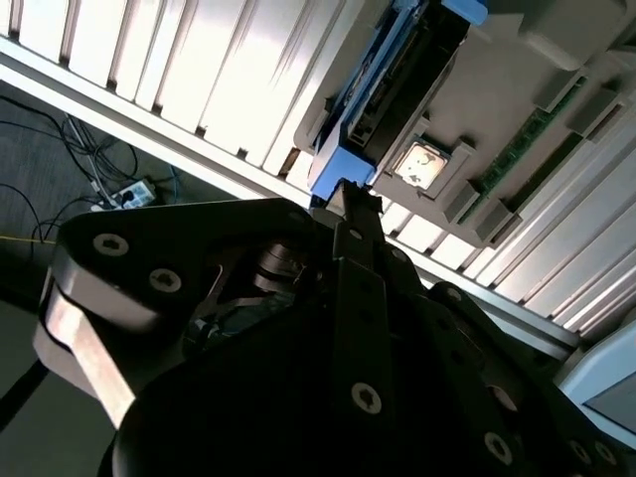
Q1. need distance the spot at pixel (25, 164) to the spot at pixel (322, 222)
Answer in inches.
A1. 58.5 inches

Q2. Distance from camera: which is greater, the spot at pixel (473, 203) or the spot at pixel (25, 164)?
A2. the spot at pixel (25, 164)

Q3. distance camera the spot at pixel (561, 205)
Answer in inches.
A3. 13.7 inches

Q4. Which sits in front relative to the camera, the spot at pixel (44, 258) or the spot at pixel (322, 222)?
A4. the spot at pixel (322, 222)

